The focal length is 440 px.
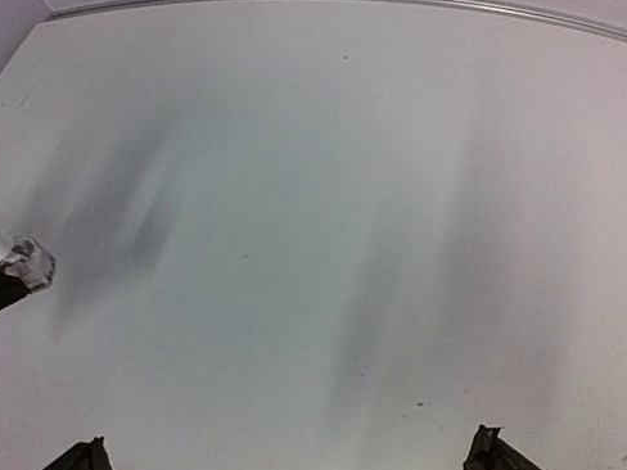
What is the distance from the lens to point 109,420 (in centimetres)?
33.4

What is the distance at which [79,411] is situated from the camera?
0.343 m

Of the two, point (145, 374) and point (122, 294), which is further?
point (122, 294)

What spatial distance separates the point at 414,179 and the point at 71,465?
32.7 cm

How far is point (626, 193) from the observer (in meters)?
0.308

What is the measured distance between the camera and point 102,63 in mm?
546

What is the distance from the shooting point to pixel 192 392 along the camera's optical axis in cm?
32.8

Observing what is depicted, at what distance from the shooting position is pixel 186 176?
41.7cm

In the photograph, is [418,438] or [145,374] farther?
[145,374]

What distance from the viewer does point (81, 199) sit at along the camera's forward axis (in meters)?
0.444

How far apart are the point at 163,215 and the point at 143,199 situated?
3.5 centimetres

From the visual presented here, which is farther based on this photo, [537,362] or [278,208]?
[278,208]

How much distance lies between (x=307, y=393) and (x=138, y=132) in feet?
1.106

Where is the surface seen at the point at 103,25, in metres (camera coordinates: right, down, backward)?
(-0.329, -0.337, -0.596)

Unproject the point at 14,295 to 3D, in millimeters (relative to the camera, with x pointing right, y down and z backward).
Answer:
(-188, 38, -234)

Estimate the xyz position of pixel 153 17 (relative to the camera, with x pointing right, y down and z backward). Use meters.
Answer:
(-0.228, -0.317, -0.560)

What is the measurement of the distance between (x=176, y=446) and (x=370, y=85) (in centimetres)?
36.5

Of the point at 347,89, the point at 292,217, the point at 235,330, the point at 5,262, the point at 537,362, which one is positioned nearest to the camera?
the point at 5,262

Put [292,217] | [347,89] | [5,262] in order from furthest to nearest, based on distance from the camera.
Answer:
[347,89] → [292,217] → [5,262]

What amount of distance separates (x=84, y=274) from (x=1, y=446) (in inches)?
8.41

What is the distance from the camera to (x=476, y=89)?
38.1 cm

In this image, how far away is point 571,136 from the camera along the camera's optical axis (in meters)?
0.340

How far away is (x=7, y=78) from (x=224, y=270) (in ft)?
2.050
